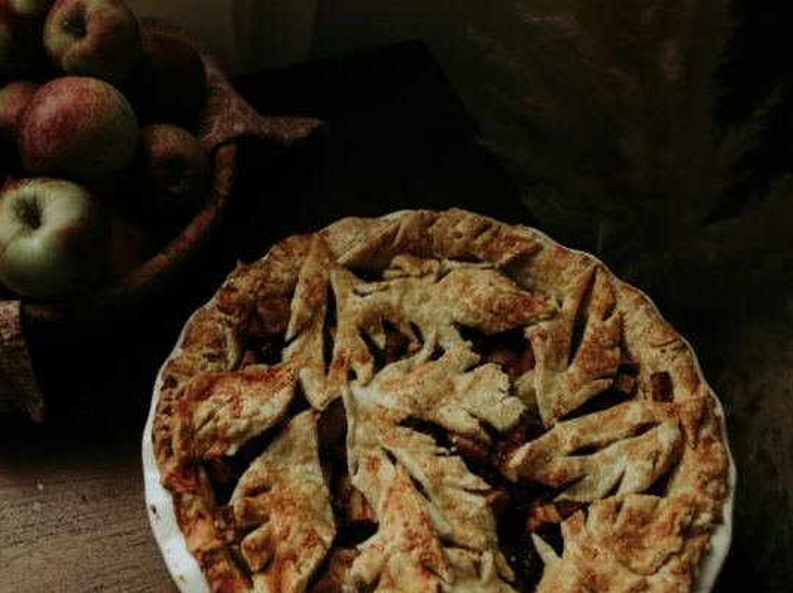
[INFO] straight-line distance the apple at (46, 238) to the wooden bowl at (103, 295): 4 cm
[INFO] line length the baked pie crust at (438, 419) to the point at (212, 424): 11 cm
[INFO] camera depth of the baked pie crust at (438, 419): 72 cm
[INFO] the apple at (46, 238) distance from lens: 73 cm
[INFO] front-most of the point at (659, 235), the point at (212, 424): the point at (212, 424)
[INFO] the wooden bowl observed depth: 75 cm
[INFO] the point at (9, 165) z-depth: 78 cm
